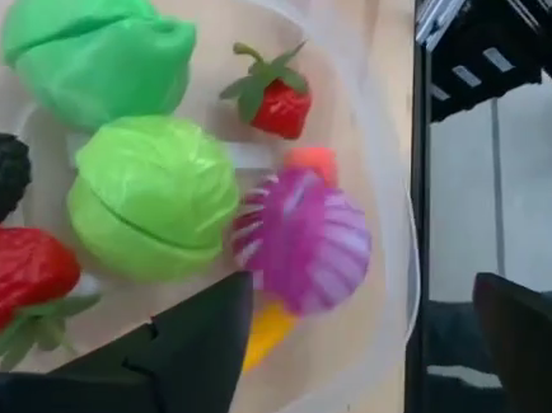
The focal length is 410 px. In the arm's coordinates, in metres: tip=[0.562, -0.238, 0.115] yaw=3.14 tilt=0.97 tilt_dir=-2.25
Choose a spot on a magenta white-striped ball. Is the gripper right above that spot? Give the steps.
Magenta white-striped ball: pixel (303, 244)
Where the gripper would land: (200, 319)
Offset right in the picture: about 0.012 m
Offset up in the picture: about 0.024 m
Picture right, in the arm's axes = (cos(yaw), sin(yaw)) = (cos(3.14), sin(3.14)) = (-1.000, 0.002)
Picture up, in the arm's axes = (-sin(yaw), cos(yaw)) = (-0.002, -1.000)
Move = offset right * picture right + offset up * picture up = 0.012 * (-1.000, 0.002) + 0.024 * (-0.002, -1.000) = (-0.012, -0.024) m
New position = tip + move = (0.562, -0.238) + (-0.012, -0.024) = (0.550, -0.262) m
Distance to move = sqrt((-0.012)^2 + (-0.024)^2) = 0.027 m
Lined up (within 0.02 m)? 0.027 >= 0.02, so no
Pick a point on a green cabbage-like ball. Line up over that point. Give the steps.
Green cabbage-like ball: pixel (97, 54)
Where the gripper would land: (200, 319)
Offset right in the picture: about -0.067 m
Offset up in the picture: about 0.060 m
Picture right, in the arm's axes = (cos(yaw), sin(yaw)) = (cos(3.14), sin(3.14)) = (-1.000, 0.002)
Picture up, in the arm's axes = (-sin(yaw), cos(yaw)) = (-0.002, -1.000)
Move = offset right * picture right + offset up * picture up = -0.067 * (-1.000, 0.002) + 0.060 * (-0.002, -1.000) = (0.067, -0.060) m
New position = tip + move = (0.562, -0.238) + (0.067, -0.060) = (0.629, -0.298) m
Distance to move = sqrt(0.067^2 + (-0.060)^2) = 0.090 m
Already lined up (within 0.02 m)? 0.090 >= 0.02, so no
